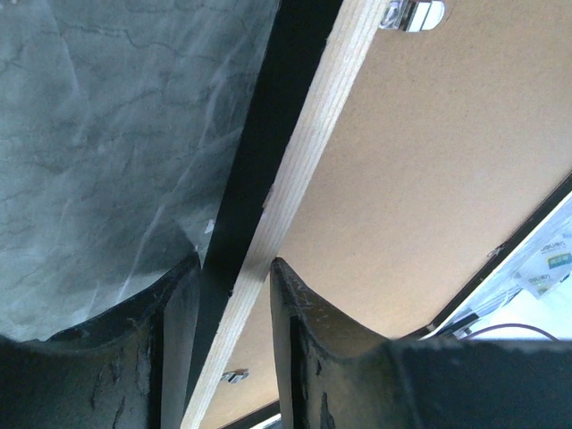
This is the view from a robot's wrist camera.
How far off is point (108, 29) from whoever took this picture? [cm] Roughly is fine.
8 centimetres
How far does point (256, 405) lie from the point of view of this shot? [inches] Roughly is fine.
12 inches
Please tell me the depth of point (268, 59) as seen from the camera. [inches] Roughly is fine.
4 inches
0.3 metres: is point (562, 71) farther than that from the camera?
no
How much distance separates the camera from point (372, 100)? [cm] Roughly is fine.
14 centimetres
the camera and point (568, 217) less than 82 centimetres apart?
yes
